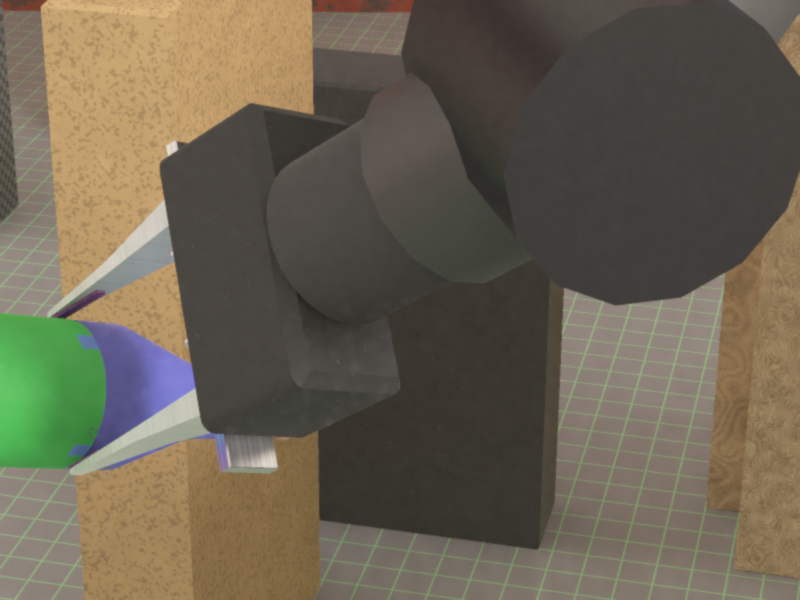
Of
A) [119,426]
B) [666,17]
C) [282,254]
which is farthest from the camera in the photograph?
[119,426]

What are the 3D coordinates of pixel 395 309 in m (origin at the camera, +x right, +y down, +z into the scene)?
(-0.002, 0.003, 0.741)

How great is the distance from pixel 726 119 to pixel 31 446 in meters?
0.329

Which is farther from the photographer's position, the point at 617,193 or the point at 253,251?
the point at 253,251

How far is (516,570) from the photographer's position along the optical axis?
2.399m

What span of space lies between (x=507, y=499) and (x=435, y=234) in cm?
174.7

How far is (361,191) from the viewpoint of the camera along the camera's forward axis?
701 mm

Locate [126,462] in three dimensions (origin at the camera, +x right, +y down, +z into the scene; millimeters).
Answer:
(-110, 65, 870)

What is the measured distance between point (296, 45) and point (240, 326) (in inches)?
51.18

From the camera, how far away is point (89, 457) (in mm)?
842

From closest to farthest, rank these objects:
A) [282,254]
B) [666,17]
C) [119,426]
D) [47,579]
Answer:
[666,17] < [282,254] < [119,426] < [47,579]

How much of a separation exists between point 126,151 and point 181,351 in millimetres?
179

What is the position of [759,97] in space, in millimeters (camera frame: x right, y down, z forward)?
(105, -59, 629)

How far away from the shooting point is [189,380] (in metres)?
0.887

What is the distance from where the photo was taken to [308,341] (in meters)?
0.732

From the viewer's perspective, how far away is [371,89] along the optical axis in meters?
2.230

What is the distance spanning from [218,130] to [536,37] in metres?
0.180

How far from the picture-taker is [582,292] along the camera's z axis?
0.641 m

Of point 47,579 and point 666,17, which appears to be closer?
point 666,17

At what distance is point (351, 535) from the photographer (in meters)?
2.461

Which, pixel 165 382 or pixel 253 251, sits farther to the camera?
pixel 165 382

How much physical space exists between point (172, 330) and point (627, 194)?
1174 mm

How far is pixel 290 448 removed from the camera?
7.116ft
